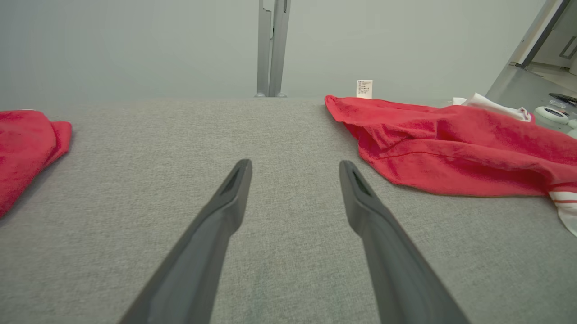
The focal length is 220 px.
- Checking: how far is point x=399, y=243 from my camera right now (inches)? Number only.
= 2.5
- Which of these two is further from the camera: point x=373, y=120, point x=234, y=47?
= point x=234, y=47
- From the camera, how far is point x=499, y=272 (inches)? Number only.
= 7.1
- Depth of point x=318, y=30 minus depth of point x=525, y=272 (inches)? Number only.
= 17.2
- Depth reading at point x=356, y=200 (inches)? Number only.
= 3.1
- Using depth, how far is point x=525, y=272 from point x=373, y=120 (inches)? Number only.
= 7.9
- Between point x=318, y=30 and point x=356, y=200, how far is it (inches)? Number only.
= 25.9
